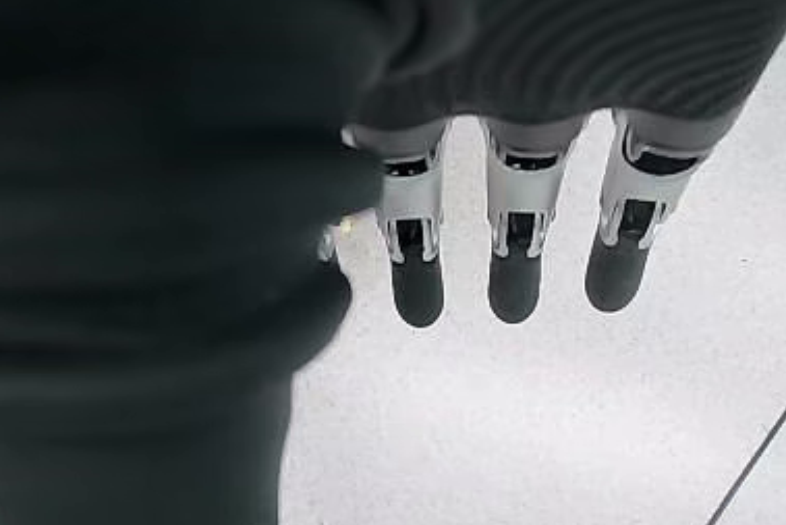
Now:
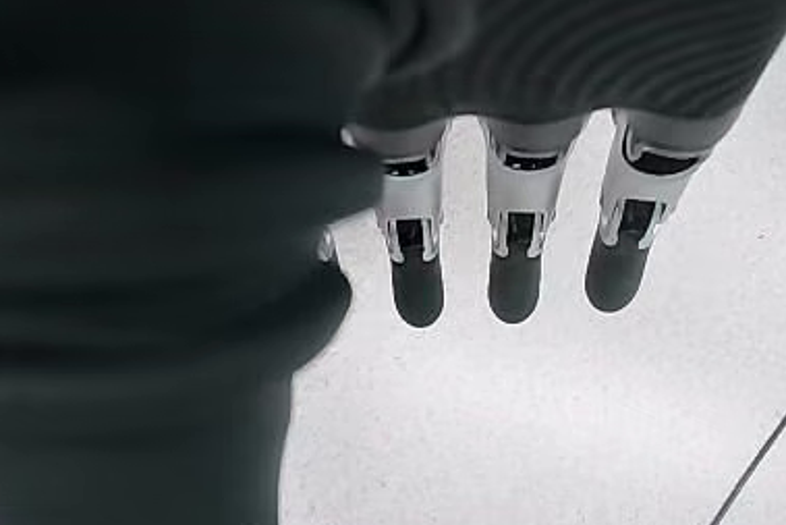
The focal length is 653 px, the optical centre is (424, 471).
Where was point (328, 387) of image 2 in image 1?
[334, 406]
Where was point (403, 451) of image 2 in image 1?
[407, 468]
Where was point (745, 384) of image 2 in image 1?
[732, 400]
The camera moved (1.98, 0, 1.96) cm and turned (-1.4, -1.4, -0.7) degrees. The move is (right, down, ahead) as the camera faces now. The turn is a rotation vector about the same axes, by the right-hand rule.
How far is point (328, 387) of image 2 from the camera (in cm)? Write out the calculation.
Same point in image 1: (334, 406)
Lens distortion: small
Corrected for the turn = (334, 406) rotated by (1.4, 1.4, 0.7) degrees = (351, 389)
Disparity in x = 351 - 328 = 23 px
Pixels from centre = 351 - 424 = -73 px
Depth = (focal length * move right - pixels from centre * move ahead) / disparity = (653 * 1.98 - (-73) * 1.96) / 23 = (1292.94 - (-143.08)) / 23 = 1436.02 / 23 = 62.4 cm
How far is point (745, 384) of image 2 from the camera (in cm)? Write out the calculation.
Same point in image 1: (732, 400)
Lens distortion: small
Corrected for the turn = (732, 400) rotated by (1.4, 1.4, 0.7) degrees = (754, 387)
Disparity in x = 754 - 745 = 9 px, too small to triangulate
Depth ~ 66.5 cm
